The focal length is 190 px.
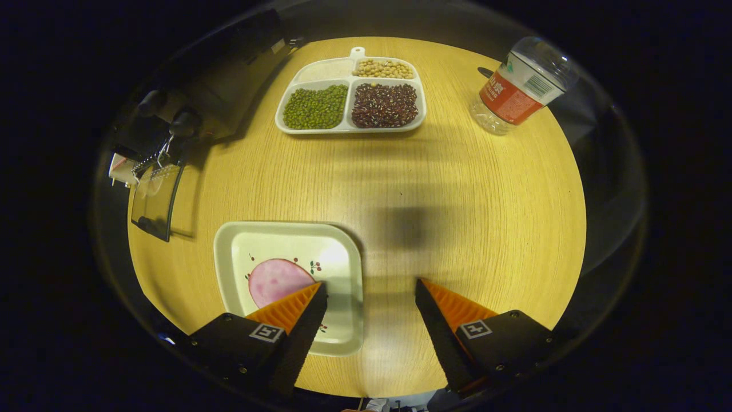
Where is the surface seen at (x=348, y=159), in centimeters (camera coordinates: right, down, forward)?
(-1.7, -5.3, 16.4)

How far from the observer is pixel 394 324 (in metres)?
0.140

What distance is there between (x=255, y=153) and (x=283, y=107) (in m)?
0.069

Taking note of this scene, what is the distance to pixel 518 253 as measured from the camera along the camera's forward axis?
14.2 cm

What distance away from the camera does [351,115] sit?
0.159 meters

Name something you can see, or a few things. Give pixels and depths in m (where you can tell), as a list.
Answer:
- square plate (343, 269): 0.149 m
- plastic bottle (514, 91)
- oven (194, 98)
- table (469, 217): 0.151 m

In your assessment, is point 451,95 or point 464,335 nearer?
point 464,335

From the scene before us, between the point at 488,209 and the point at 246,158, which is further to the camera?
the point at 246,158

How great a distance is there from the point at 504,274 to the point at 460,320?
110 millimetres

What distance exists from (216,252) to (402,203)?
199mm

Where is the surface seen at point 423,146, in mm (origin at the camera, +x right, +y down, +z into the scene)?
(54, -70, 162)

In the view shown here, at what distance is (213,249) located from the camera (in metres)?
0.158

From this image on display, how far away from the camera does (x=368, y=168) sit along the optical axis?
16.2 cm

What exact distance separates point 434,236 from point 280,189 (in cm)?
15.1

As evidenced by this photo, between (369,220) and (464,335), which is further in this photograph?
(369,220)

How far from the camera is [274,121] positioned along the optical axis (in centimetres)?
17.7

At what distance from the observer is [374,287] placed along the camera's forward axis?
147 mm

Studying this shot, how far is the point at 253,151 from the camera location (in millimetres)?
173
